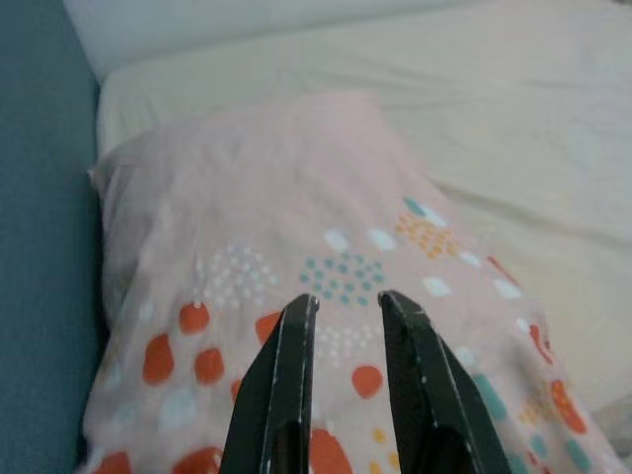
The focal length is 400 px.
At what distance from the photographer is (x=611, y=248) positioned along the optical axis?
48.1cm

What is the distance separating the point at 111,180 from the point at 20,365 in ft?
0.820

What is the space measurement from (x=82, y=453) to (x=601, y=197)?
64.1 cm

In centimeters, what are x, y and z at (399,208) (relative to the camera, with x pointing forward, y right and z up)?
(36.3, 7.4, 2.6)

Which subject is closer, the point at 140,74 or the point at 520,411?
the point at 520,411

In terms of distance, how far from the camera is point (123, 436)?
0.795 ft

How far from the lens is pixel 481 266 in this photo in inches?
13.12

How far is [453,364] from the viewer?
80mm

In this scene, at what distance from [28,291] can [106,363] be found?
77 millimetres

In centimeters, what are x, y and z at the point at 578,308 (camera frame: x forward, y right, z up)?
(42.7, 28.0, -7.6)

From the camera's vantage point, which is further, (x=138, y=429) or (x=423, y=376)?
(x=138, y=429)

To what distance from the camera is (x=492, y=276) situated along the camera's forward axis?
12.91 inches

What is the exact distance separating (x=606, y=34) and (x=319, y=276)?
0.974 m

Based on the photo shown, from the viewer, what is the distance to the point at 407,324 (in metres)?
0.090

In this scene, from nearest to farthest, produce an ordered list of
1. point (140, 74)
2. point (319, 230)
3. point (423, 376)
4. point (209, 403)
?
point (423, 376)
point (209, 403)
point (319, 230)
point (140, 74)

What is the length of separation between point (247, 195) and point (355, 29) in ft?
2.263

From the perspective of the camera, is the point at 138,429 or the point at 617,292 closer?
the point at 138,429

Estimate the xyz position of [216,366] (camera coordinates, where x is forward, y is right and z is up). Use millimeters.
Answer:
(253, -63, -82)

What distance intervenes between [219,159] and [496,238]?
1.105ft

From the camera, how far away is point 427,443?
2.73 inches

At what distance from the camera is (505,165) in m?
0.578

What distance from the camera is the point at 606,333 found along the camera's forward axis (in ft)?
1.337

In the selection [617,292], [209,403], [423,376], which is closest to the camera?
[423,376]
